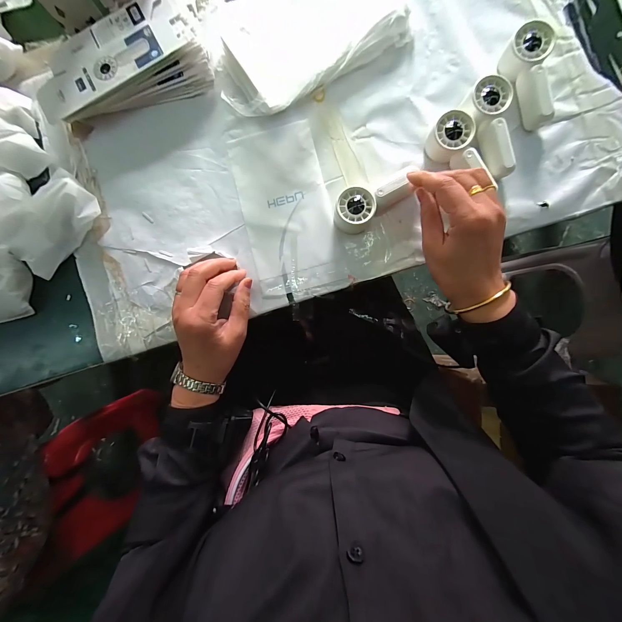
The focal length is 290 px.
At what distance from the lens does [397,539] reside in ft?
0.588

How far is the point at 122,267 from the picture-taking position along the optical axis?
375 mm

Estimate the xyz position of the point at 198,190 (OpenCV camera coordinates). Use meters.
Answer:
(-0.148, -0.158, 0.373)

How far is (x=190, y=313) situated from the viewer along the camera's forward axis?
11.93 inches

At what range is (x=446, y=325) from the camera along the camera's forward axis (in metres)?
0.329

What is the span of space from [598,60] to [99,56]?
0.610 metres

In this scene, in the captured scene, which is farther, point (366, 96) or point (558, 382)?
point (366, 96)

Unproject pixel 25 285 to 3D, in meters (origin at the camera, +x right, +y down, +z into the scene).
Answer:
(-0.368, -0.033, 0.368)

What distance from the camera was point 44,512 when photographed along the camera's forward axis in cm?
61.5

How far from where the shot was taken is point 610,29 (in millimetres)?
357

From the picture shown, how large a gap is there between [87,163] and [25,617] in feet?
3.630

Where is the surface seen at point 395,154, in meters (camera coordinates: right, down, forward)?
(0.108, -0.199, 0.363)

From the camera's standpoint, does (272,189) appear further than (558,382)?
Yes

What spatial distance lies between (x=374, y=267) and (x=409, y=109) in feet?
0.680

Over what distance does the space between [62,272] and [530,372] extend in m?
0.560

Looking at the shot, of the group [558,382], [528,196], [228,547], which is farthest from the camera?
[528,196]

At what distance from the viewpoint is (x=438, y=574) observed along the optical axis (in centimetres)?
16.1

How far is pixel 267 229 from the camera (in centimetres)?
36.7

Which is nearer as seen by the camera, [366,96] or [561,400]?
[561,400]

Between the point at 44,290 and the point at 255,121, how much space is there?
0.358m

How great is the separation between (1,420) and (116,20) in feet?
2.671

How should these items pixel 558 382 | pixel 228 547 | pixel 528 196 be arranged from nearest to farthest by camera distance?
1. pixel 228 547
2. pixel 558 382
3. pixel 528 196

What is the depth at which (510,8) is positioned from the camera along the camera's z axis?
36.0 centimetres
